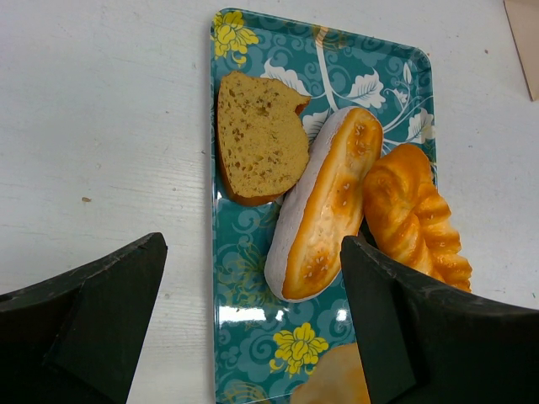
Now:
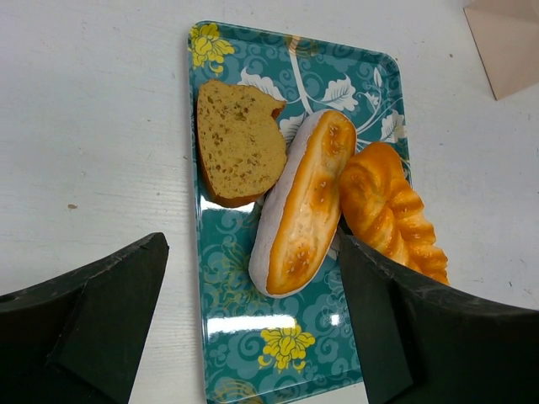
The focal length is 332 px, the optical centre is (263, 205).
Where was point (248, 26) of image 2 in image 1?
[275, 15]
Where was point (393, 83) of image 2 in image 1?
[424, 80]
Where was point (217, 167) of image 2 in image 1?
[237, 164]
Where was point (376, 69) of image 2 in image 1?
[406, 64]
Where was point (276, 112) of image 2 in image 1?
[300, 108]
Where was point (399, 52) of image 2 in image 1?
[431, 47]
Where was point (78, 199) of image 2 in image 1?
[93, 192]
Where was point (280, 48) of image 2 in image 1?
[307, 39]
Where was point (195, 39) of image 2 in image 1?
[218, 27]
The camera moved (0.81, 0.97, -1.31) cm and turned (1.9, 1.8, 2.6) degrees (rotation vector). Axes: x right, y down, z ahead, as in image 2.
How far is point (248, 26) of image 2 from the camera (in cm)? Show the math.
Match in image 1: (275, 15)
Lens distortion: small
Without the rotation = (275, 15) rotated by (-1.9, -1.8, -2.6) degrees = (256, 29)
Parallax in x = 256 - 248 = 8 px, too small to triangulate
Depth ≈ 35.7 cm
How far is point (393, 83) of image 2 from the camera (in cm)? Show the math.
Match in image 1: (424, 80)
Lens distortion: small
Without the rotation = (424, 80) rotated by (-1.9, -1.8, -2.6) degrees = (404, 87)
Parallax in x = 404 - 393 = 11 px
Pixels from centre = 404 - 263 = 141 px
Depth = (focal length · move right - pixels from centre · move ahead) / parallax = (332 · 0.81 - 141 · (-1.31)) / 11 = (268.92 - (-184.71)) / 11 = 453.63 / 11 = 41.2 cm
